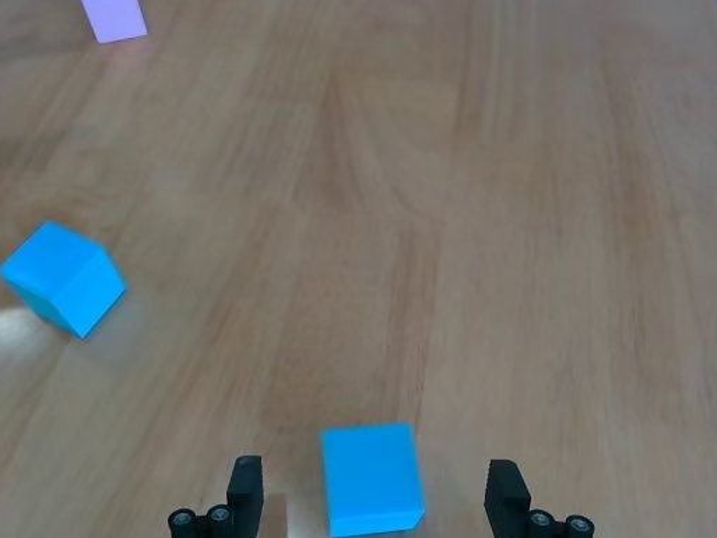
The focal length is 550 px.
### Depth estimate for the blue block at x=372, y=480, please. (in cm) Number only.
17.6

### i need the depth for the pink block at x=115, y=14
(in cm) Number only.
32.6

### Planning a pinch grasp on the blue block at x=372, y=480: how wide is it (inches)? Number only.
1.2

